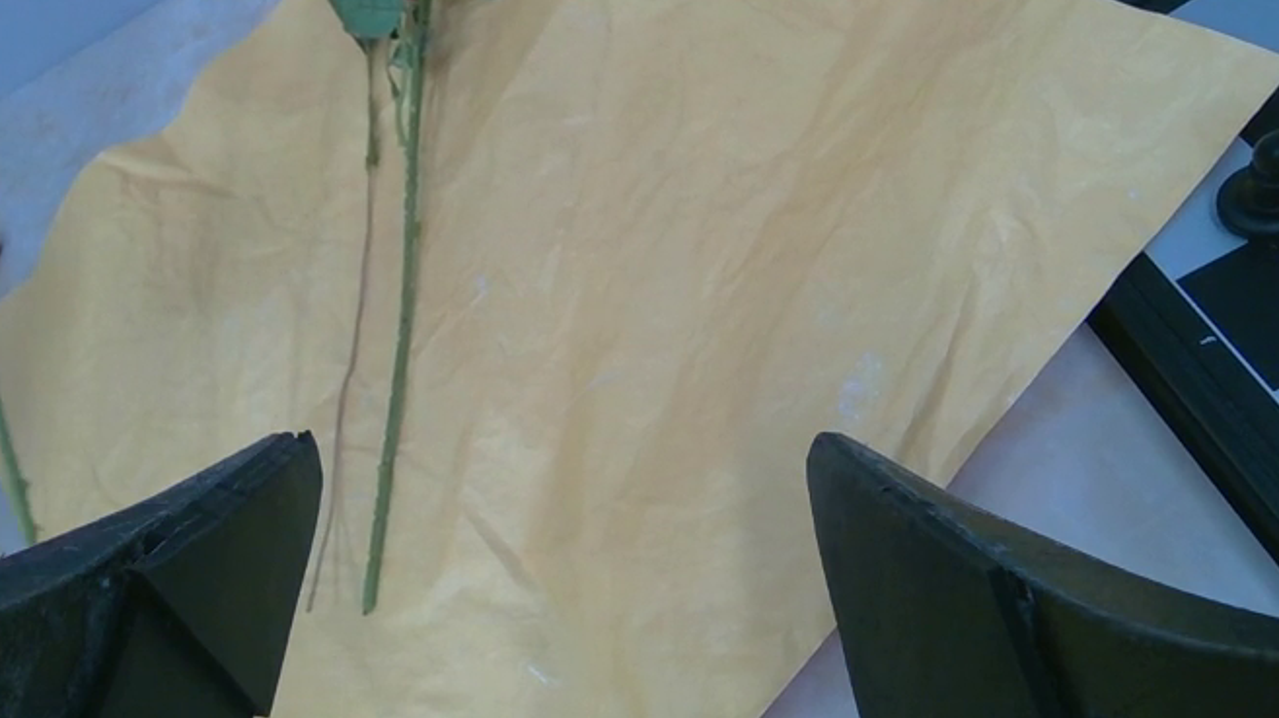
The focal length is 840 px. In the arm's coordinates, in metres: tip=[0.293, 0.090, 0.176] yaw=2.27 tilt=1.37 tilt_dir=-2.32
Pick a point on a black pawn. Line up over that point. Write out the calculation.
Black pawn: pixel (1268, 201)
Spot straight below the gripper: (795, 577)
Offset right in the image ≈ 0.136 m
Offset up in the image ≈ 0.073 m
Image right, in the arm's axes = (cos(yaw), sin(yaw)) = (cos(2.27), sin(2.27)) = (-0.644, 0.765)
Image up, in the arm's axes = (-sin(yaw), cos(yaw)) = (-0.765, -0.644)
Move = offset right · image right + offset up · image up = 0.136 · (-0.644, 0.765) + 0.073 · (-0.765, -0.644) = (-0.143, 0.057) m
New position = tip + move = (0.293, 0.090) + (-0.143, 0.057) = (0.150, 0.147) m
Length of the move = √((-0.143)² + 0.057²) = 0.154 m
Lined up before the move (within 0.02 m)? 0.154 ≥ 0.02, so no
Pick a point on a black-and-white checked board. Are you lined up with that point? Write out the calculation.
Black-and-white checked board: pixel (1250, 327)
Spot straight below the gripper: (795, 577)
Offset right in the image ≈ 0.126 m
Offset up in the image ≈ 0.046 m
Image right, in the arm's axes = (cos(yaw), sin(yaw)) = (cos(2.27), sin(2.27)) = (-0.644, 0.765)
Image up, in the arm's axes = (-sin(yaw), cos(yaw)) = (-0.765, -0.644)
Move = offset right · image right + offset up · image up = 0.126 · (-0.644, 0.765) + 0.046 · (-0.765, -0.644) = (-0.116, 0.067) m
New position = tip + move = (0.293, 0.090) + (-0.116, 0.067) = (0.177, 0.157) m
Length of the move = √((-0.116)² + 0.067²) = 0.134 m
Lined up (within 0.02 m)? 0.134 ≥ 0.02, so no
